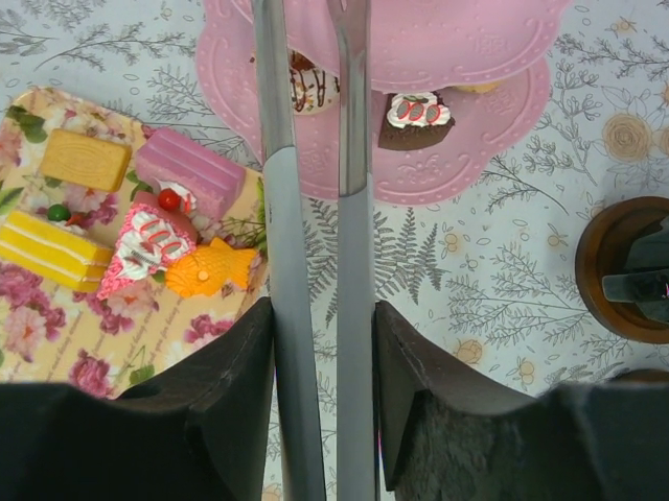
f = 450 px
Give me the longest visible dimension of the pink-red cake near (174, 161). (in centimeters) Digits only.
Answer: 7.0
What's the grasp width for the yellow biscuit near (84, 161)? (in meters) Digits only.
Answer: 0.033
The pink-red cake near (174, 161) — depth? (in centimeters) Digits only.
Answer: 29.4
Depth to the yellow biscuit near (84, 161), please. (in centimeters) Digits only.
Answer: 31.6
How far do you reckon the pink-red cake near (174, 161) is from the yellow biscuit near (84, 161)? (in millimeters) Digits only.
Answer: 74
